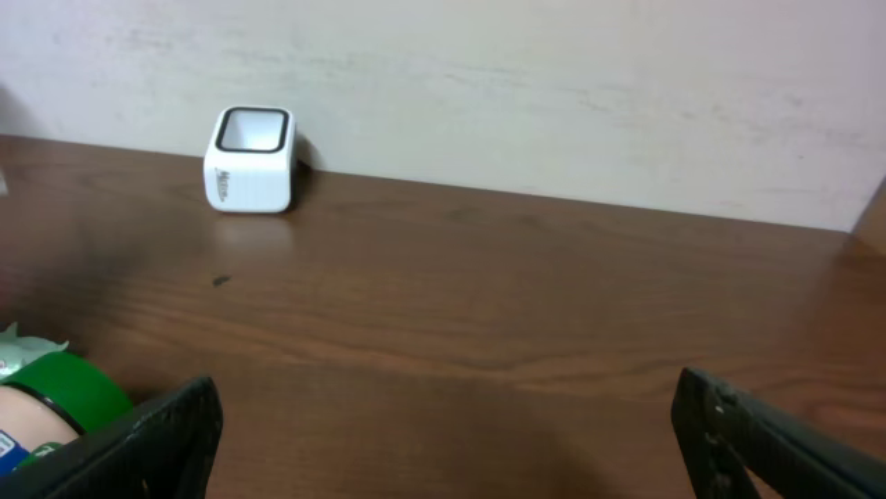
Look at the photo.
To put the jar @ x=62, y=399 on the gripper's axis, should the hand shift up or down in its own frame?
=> down
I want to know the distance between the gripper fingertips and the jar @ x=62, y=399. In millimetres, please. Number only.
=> 208
